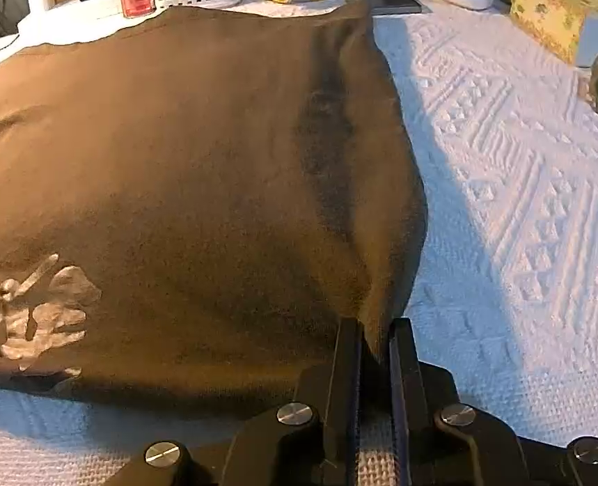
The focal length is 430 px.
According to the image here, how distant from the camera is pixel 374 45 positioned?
0.897ft

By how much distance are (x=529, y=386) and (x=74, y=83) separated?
1.184 ft

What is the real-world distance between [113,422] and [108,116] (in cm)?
19.4

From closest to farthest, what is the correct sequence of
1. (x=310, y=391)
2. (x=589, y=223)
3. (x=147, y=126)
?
(x=310, y=391) → (x=589, y=223) → (x=147, y=126)

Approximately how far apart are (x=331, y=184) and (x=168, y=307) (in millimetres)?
82

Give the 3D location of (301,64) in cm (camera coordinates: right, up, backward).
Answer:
(-0.1, 11.3, -25.6)

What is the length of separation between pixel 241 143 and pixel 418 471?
0.170 metres

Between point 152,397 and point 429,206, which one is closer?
point 152,397

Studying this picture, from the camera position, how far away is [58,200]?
0.635 feet

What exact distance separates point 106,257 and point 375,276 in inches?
4.20

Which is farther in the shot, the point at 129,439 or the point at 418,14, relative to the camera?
the point at 418,14

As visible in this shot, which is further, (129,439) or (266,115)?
(266,115)

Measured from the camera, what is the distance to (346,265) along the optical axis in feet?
0.485

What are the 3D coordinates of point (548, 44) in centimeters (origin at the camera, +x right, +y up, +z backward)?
(20.3, 16.6, -28.5)

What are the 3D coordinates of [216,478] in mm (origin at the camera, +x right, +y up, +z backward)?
(-17, -44, -71)

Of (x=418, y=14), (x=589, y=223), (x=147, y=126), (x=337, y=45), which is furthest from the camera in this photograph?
(x=418, y=14)

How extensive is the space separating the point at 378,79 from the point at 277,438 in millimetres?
220

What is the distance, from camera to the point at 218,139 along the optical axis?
0.686 ft

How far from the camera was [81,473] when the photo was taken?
0.363 ft

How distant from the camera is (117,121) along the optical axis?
0.241m

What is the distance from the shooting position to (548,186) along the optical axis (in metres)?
0.175

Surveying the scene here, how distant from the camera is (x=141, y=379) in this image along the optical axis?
0.408 ft

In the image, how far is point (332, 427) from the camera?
0.078 meters
